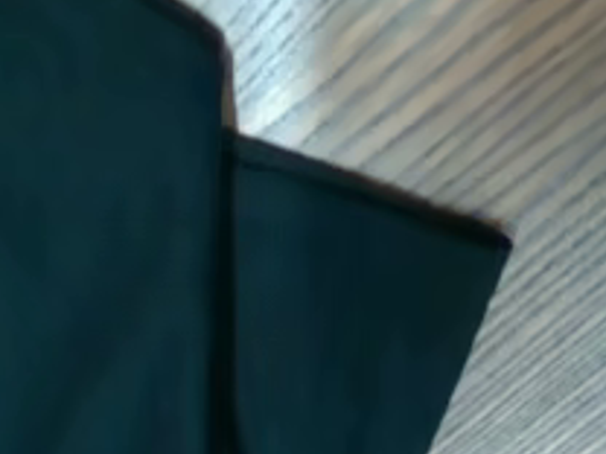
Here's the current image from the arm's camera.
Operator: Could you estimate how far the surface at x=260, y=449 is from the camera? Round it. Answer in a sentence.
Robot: Its depth is about 31 cm.
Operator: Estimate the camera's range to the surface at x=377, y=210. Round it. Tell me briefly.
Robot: Looks like 28 cm.
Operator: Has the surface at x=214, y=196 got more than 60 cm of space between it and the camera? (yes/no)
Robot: no
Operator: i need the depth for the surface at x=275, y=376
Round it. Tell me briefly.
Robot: Roughly 30 cm from the viewpoint.
